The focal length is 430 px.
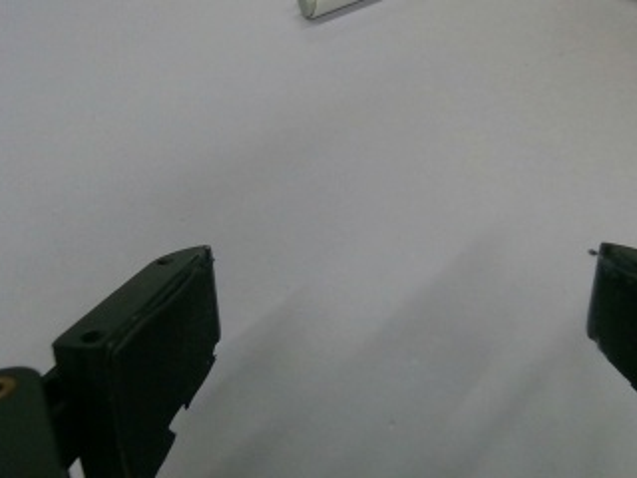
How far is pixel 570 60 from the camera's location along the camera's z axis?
17.5cm

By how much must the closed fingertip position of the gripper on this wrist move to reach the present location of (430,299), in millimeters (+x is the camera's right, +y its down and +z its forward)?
(13, 11, 14)

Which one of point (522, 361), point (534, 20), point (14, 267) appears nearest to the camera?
point (522, 361)

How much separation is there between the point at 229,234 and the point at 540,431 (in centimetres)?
10.5

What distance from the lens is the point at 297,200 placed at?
14.5 centimetres

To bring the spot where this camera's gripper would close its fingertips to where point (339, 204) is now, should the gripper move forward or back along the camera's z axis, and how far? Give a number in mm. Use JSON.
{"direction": "forward", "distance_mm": 32}

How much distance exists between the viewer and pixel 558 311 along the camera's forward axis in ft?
0.401

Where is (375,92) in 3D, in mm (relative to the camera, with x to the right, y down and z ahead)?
(23, -57, 168)

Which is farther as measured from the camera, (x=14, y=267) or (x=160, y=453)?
(x=14, y=267)

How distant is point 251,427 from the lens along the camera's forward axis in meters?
0.112

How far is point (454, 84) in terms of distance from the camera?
6.68 inches

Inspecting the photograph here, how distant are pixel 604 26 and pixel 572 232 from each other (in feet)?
0.388

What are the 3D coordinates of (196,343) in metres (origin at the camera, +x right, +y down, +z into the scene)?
(-0.024, 0.020, 0.087)

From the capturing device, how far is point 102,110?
0.168 m

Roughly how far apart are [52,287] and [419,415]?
0.111 meters

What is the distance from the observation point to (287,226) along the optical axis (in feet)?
0.461

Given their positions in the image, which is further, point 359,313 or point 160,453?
point 359,313

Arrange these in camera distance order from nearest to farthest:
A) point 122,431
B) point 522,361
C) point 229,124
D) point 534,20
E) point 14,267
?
point 122,431
point 522,361
point 14,267
point 229,124
point 534,20

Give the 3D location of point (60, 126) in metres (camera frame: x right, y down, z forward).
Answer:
(-0.093, -0.041, 0.165)

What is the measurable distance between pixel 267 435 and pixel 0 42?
0.190m

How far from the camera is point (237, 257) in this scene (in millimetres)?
136

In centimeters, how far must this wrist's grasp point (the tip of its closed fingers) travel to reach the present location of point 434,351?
2.8

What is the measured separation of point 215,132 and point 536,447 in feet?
0.465

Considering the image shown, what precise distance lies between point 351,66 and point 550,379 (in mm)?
136

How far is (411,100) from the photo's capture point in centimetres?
16.6

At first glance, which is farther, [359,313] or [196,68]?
[196,68]

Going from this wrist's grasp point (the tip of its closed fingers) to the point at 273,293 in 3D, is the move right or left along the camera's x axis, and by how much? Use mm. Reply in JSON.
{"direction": "left", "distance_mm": 33}
